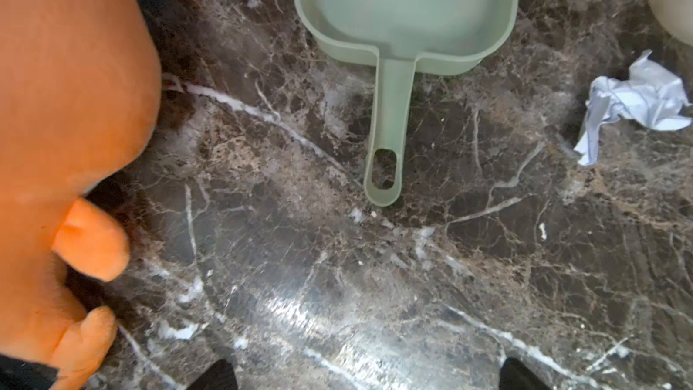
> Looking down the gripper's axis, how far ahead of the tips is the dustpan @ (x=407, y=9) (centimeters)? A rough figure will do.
Roughly 15 centimeters
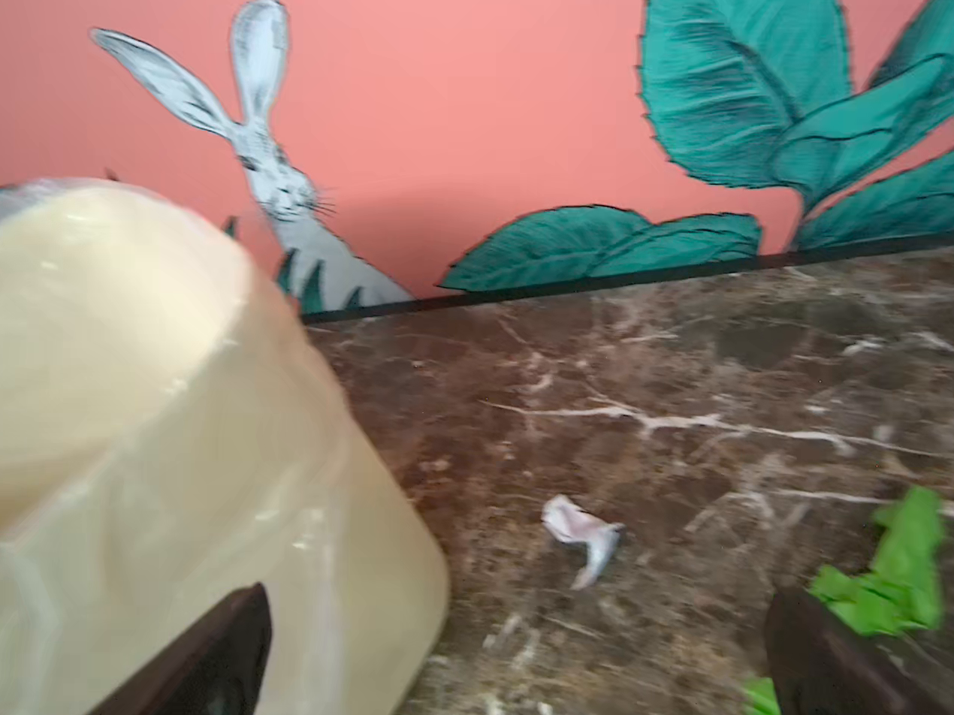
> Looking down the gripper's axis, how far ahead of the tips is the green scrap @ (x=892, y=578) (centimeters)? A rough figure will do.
Roughly 13 centimeters
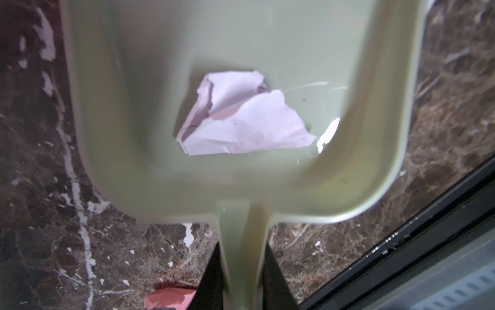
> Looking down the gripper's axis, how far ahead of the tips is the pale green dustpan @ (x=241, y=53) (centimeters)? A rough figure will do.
Roughly 3 centimeters
